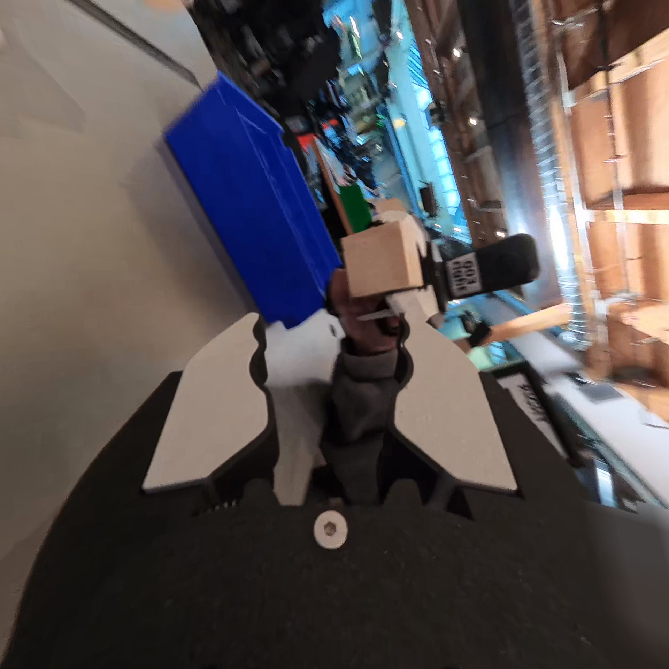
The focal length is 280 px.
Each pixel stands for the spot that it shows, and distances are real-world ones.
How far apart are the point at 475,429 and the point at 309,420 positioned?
0.398m

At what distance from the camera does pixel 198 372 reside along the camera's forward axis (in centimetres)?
9.0

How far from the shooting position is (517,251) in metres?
0.250

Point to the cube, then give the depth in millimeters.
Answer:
(380, 268), 172 millimeters

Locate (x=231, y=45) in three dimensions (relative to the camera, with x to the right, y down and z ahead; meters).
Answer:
(-1.125, -3.173, 3.078)

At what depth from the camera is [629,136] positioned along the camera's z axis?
9.544 ft

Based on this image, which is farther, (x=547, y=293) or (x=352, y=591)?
(x=547, y=293)

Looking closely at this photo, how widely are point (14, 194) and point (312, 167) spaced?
3776 mm

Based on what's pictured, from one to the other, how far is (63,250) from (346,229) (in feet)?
5.248

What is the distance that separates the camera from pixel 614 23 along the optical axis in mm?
2610

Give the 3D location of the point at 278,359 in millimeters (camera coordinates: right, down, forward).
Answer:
(-83, 38, 420)

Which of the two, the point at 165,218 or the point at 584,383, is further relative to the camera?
the point at 584,383

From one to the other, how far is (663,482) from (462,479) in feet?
14.993

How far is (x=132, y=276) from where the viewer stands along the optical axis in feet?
0.800

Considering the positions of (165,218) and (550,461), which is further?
(165,218)

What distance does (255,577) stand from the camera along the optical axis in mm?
43

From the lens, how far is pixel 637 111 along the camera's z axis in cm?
273.7

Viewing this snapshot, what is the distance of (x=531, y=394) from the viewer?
2.239 ft
